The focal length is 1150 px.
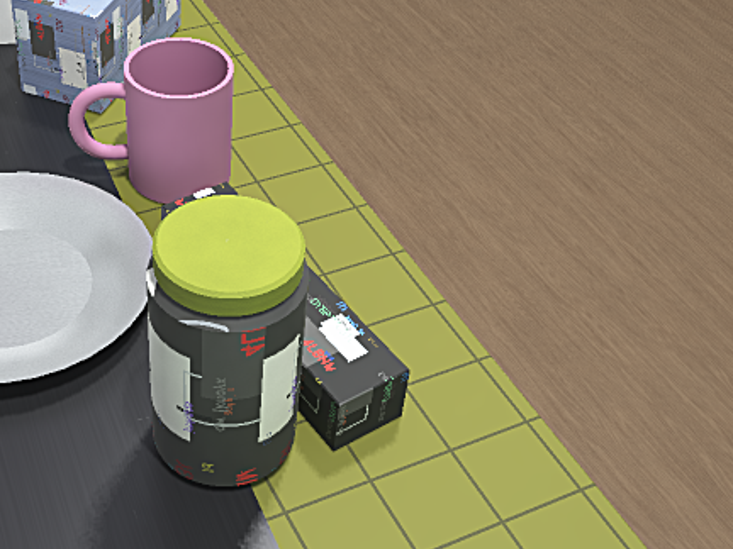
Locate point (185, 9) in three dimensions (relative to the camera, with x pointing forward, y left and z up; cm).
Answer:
(92.5, 14.7, 21.7)

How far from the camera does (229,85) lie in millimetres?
710

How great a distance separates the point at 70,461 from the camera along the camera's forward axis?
58.9cm

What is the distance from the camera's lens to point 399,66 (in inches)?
90.01

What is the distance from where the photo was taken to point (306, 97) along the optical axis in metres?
2.181

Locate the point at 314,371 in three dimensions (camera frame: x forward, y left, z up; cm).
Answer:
(60.2, 2.7, -5.1)

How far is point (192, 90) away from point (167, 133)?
0.067 m

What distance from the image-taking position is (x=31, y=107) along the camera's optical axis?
31.70 inches

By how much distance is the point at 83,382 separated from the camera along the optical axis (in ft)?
2.061

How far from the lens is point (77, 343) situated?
0.630m

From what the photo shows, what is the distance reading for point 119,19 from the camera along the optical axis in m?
0.791

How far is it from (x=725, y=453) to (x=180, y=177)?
115.1 centimetres

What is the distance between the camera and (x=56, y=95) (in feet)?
2.656

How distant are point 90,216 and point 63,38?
0.146 metres

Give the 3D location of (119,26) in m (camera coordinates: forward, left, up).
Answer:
(0.794, 0.173, 0.175)
